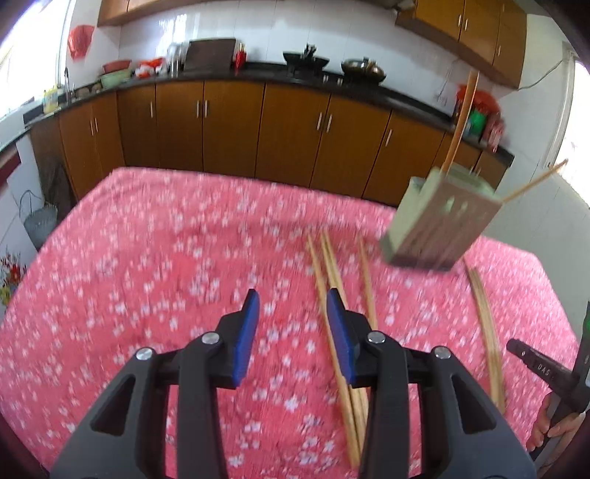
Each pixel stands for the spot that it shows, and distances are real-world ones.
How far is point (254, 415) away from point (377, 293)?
7.41 inches

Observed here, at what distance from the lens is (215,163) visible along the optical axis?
4.768 feet

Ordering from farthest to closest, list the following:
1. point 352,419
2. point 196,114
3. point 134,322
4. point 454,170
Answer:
point 196,114 > point 454,170 > point 134,322 > point 352,419

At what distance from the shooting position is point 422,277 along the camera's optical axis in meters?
0.283

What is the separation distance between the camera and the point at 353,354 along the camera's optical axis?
71 millimetres

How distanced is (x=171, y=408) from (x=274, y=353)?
0.106 meters

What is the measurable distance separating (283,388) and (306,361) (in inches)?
1.34

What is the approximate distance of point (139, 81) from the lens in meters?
1.029

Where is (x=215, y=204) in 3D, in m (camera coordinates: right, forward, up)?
(-0.115, 0.319, 0.053)

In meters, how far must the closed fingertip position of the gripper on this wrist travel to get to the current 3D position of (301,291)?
0.109

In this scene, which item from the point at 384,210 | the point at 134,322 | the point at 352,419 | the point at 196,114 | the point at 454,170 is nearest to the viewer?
the point at 352,419

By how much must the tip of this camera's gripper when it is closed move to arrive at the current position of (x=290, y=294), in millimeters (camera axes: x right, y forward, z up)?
(-3, 102, -22)

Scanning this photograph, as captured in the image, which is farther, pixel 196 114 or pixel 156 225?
pixel 196 114

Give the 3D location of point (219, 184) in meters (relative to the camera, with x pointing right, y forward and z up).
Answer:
(-0.125, 0.358, 0.094)

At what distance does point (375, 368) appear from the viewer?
0.211 ft

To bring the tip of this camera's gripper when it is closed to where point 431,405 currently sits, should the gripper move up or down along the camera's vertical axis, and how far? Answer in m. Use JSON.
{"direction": "down", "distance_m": 0.019}

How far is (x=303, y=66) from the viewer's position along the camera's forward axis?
115.4 centimetres

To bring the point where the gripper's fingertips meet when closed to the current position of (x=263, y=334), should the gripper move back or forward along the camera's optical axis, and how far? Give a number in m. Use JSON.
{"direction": "forward", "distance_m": 0.065}

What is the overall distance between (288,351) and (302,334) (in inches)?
0.91

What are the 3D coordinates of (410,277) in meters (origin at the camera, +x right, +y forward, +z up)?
(0.159, 0.279, -0.051)

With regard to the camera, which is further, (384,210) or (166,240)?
(384,210)

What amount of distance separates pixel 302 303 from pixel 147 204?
272mm

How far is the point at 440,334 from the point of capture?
0.707 ft

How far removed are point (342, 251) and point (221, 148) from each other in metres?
1.367

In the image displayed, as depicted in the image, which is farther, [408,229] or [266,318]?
[408,229]

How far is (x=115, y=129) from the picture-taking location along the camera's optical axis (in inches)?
46.41

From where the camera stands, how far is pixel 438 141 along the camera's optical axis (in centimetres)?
119.4
